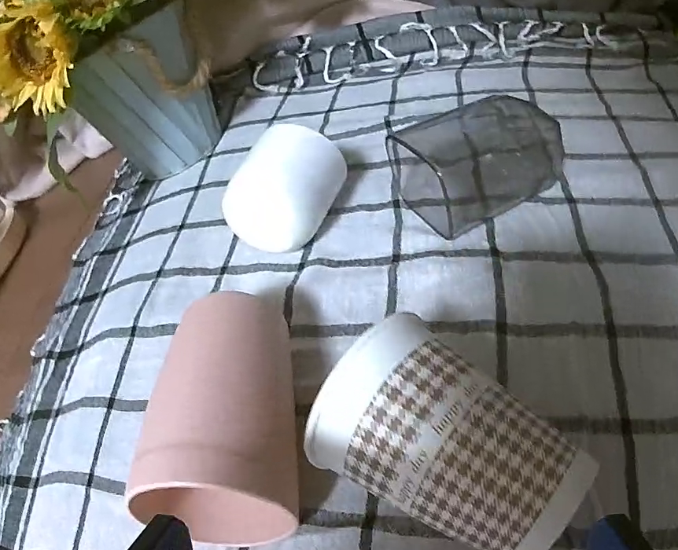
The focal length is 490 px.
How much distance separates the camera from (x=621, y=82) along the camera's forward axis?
1.208ft

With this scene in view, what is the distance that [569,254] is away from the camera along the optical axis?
9.94 inches

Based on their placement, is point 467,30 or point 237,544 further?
point 467,30

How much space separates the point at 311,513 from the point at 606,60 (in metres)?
0.470

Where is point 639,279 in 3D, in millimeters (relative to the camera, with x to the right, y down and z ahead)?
(162, -5, 228)

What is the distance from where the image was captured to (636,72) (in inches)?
14.73

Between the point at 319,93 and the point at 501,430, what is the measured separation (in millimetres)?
422

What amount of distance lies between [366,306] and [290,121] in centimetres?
26.0

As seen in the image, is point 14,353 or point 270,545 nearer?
point 270,545

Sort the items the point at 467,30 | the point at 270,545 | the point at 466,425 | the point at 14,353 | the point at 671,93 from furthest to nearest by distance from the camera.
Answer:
the point at 467,30 → the point at 14,353 → the point at 671,93 → the point at 270,545 → the point at 466,425

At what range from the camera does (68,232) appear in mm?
492

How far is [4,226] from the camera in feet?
1.699

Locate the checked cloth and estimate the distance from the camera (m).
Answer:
[671,288], 0.218 m

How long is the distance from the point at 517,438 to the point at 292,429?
0.317 feet

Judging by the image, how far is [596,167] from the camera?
29.7 cm

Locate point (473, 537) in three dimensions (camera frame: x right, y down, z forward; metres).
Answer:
(0.044, 0.085, 0.138)

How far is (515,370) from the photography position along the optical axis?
0.215m

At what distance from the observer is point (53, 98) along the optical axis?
0.984 feet
